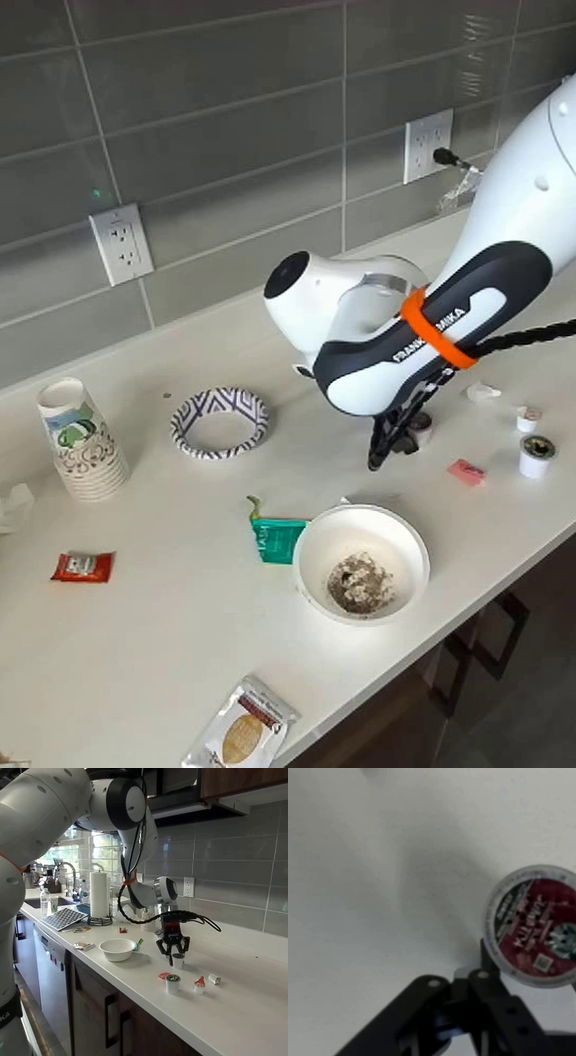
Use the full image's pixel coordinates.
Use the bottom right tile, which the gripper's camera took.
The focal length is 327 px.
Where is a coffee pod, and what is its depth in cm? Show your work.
Position in the image: (545, 925)
Endpoints: (545, 865), (545, 987)
Size in the image = 987 − 865 = 122 px
Physical size ≈ 4.7 cm
Distance from the camera = focal length × physical size / size in the image = 327 × 4.7 / 122 = 12.6 cm
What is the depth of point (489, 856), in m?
0.185
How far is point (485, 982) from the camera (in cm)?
12.5
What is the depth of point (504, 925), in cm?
12.8
